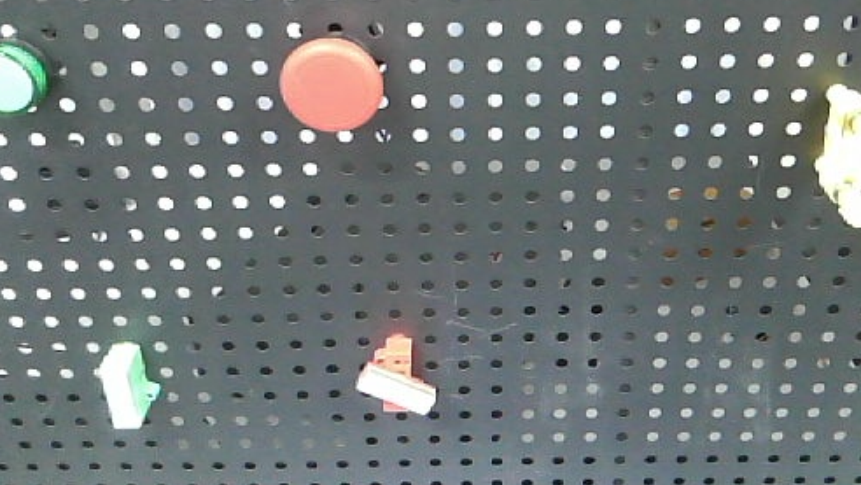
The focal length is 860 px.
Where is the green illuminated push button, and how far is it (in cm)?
(7, 77), 33.3 cm
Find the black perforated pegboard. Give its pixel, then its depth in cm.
(583, 139), 36.6 cm
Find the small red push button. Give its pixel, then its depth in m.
(329, 84), 0.326 m
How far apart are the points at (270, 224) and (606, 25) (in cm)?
17.0
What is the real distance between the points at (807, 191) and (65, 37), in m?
0.318
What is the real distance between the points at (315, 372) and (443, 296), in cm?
7.7
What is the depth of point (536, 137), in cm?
36.5
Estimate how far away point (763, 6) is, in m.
0.342
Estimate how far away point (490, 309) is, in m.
0.405
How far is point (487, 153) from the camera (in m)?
0.368
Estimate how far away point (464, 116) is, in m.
0.361
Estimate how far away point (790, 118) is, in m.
0.364
